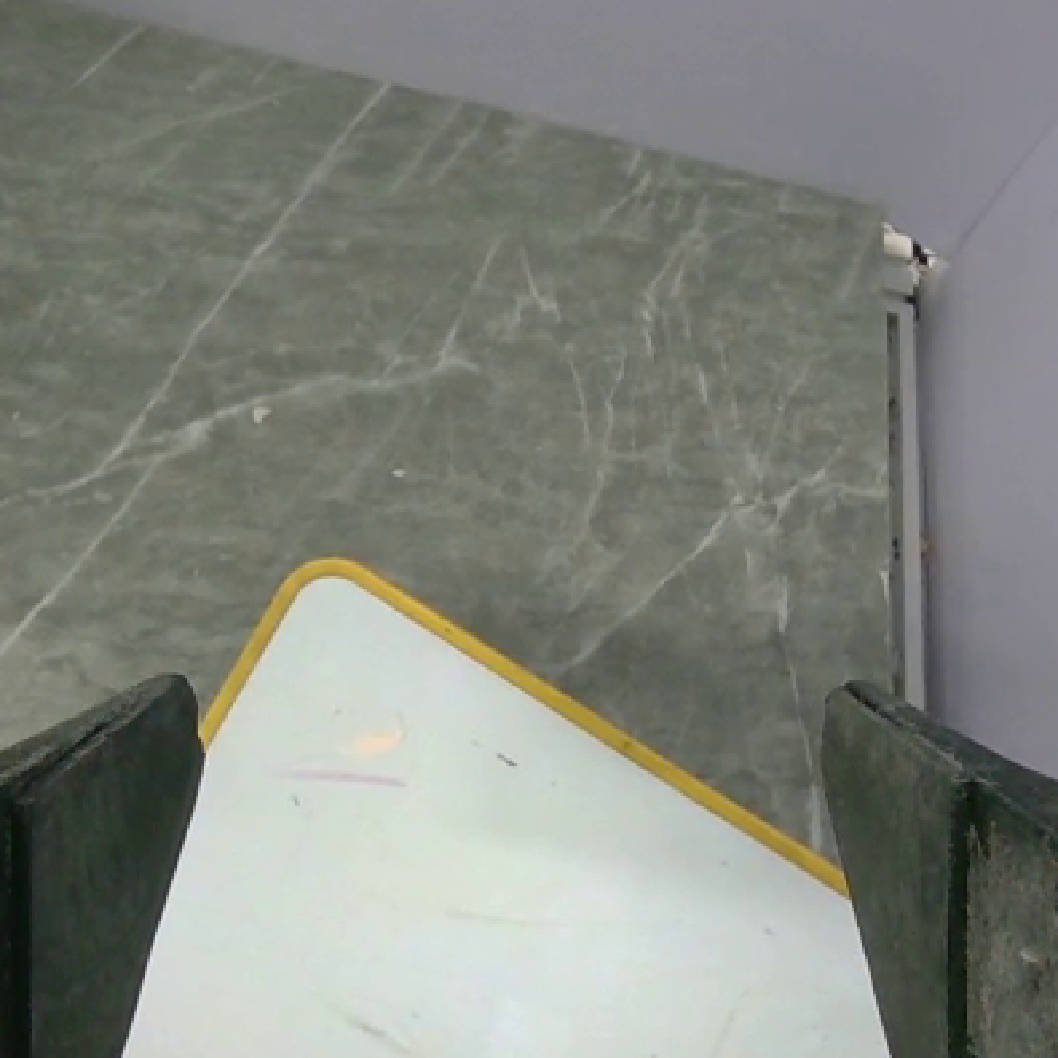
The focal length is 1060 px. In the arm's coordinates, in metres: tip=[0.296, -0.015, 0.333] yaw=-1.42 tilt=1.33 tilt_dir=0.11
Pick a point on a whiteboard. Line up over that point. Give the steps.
Whiteboard: at (472, 973)
Where the gripper would land: (423, 911)
Error right in the image ≈ 0.018 m
Error up in the image ≈ -0.020 m
Image right, in the arm's axes = (cos(yaw), sin(yaw)) = (cos(-1.42), sin(-1.42)) = (0.150, -0.989)
Image up, in the arm's axes = (-sin(yaw), cos(yaw)) = (0.989, 0.150)
Move = error right × image right + error up × image up = 0.018 × (0.150, -0.989) + (-0.020) × (0.989, 0.150) = (-0.017, -0.021) m
New position = tip + move = (0.296, -0.015) + (-0.017, -0.021) = (0.279, -0.036) m
Distance to move = √((-0.017)² + (-0.021)²) = 0.027 m
Already lined up (within 0.02 m)? 0.027 ≥ 0.02, so no
